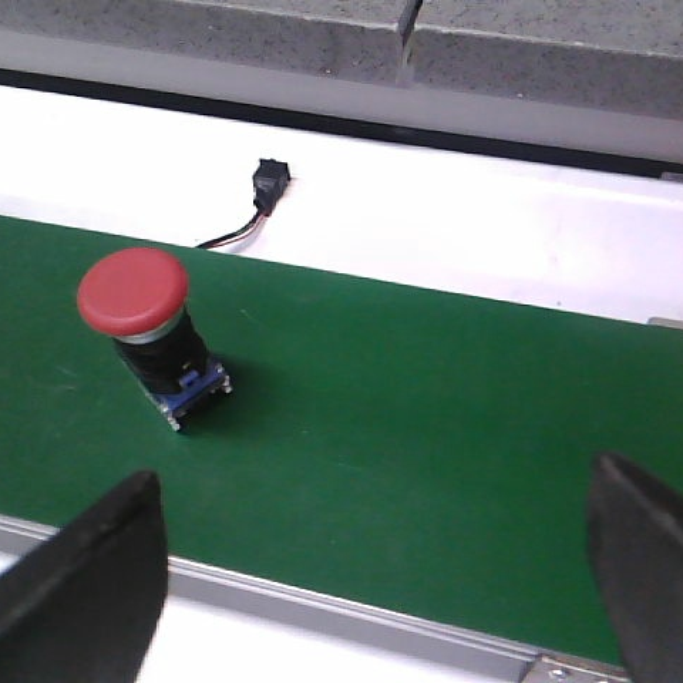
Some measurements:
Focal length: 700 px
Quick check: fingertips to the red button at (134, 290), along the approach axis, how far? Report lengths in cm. 11.4 cm
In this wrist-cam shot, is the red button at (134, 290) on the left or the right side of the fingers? left
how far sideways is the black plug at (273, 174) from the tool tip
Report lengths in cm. 6.8 cm left
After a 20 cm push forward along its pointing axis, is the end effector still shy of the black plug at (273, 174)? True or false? true
